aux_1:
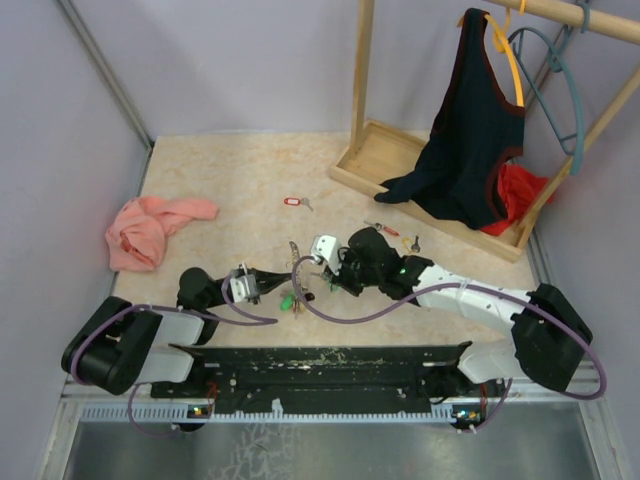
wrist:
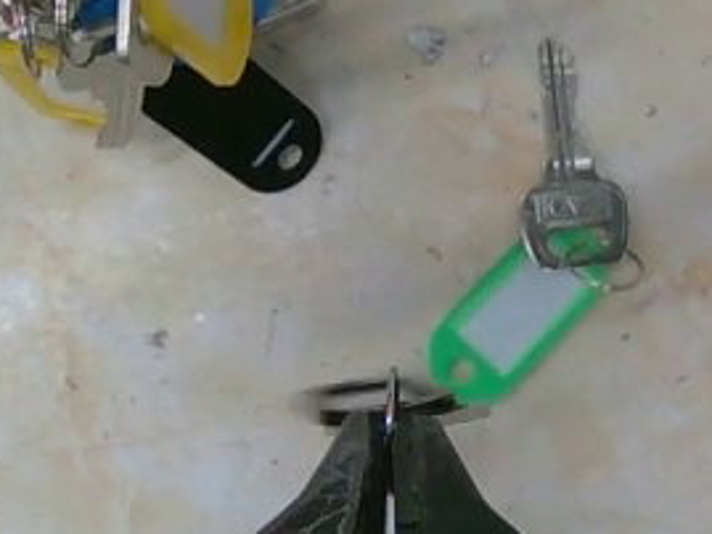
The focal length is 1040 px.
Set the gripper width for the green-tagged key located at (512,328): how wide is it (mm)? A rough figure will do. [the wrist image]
23 millimeters.
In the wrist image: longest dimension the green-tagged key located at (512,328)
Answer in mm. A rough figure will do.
37 millimeters.
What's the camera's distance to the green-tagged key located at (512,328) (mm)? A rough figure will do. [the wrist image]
236 millimeters.
